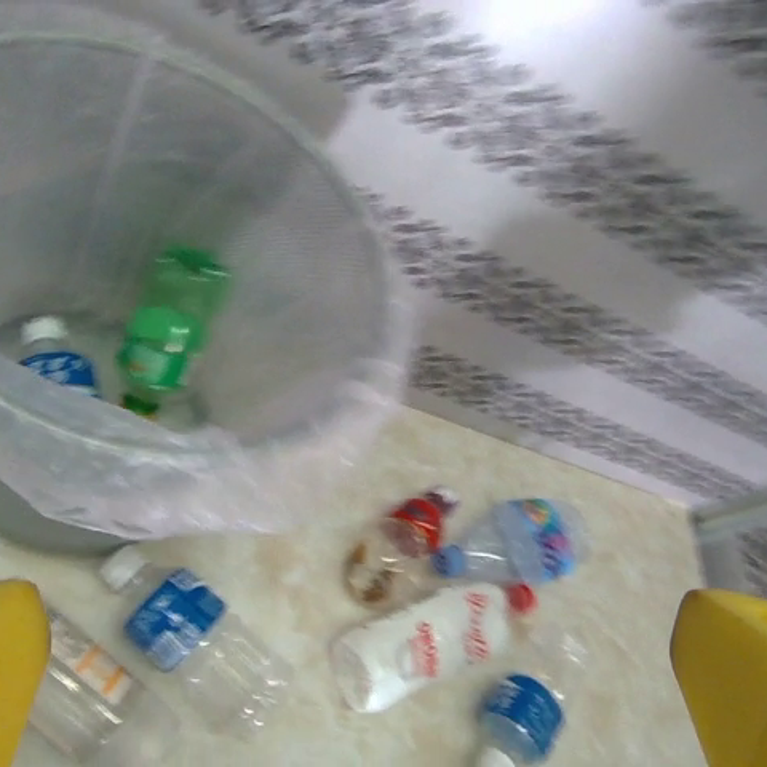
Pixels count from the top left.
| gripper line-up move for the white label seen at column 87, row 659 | left 7.0 inches, then down 10.5 inches |
